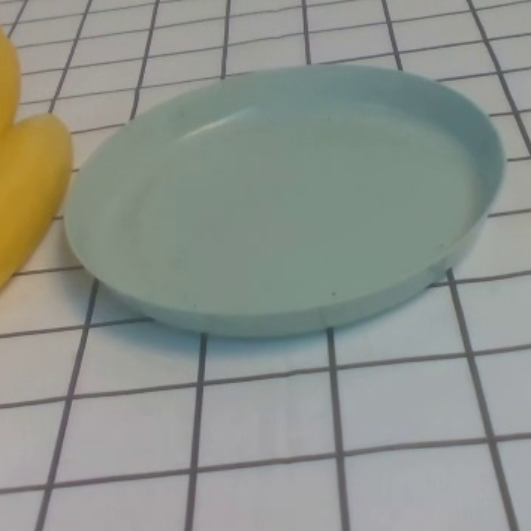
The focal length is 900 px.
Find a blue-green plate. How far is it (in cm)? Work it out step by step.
Location: (281, 193)
Opposite edges: (68, 238), (504, 165)
Apparent size = sqrt((504 - 68)^2 + (238 - 165)^2) = 442 px
True size ≈ 18.5 cm
Depth = focal length * true size / apparent size = 900 * 18.5 / 442 = 37.7 cm
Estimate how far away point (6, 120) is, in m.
0.42
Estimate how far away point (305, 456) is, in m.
0.29
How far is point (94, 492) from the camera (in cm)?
29.5
